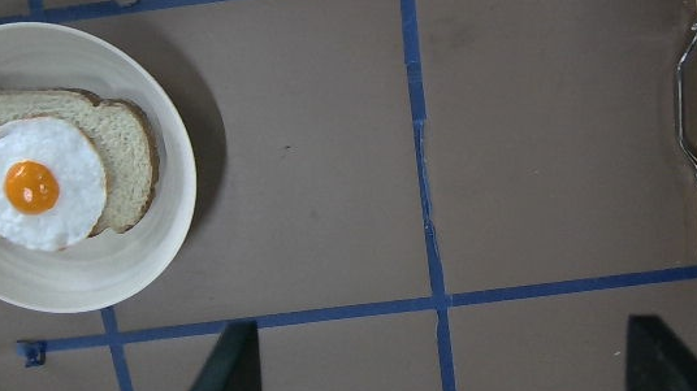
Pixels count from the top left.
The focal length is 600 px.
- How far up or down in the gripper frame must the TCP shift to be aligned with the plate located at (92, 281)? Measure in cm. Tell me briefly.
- Move the gripper 8.9 centimetres down.
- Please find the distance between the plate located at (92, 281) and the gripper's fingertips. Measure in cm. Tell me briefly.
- 35.4 centimetres.
